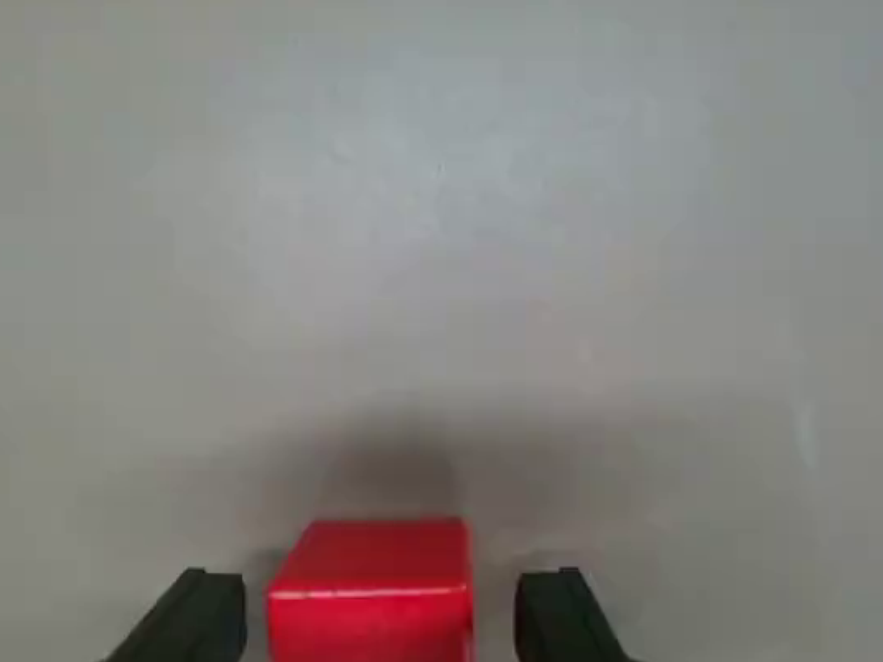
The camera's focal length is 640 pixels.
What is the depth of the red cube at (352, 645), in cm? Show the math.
True size ~ 4.7 cm
Edges: (271, 647), (472, 644)
Size in the image = sqrt((472 - 271)**2 + (647 - 644)**2) = 201 px
Depth = focal length * true size / size in the image = 640 * 4.7 / 201 = 15.0 cm
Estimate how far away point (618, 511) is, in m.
0.193
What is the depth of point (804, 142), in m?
0.180
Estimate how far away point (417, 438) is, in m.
0.193
